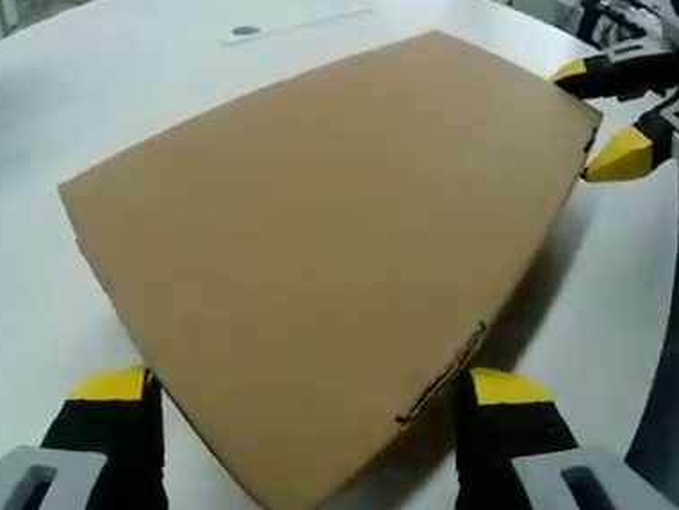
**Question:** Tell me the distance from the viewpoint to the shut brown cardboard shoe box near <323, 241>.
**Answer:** 124 millimeters, roughly.

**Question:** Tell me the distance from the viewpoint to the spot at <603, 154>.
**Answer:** 178 millimeters, roughly.

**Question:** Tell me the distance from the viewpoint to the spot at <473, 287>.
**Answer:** 119 millimeters, roughly.

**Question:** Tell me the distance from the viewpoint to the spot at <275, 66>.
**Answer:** 388 millimeters, roughly.

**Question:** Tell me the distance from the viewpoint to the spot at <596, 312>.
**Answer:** 223 millimeters, roughly.

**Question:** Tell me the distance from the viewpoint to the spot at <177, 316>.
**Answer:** 102 millimeters, roughly.

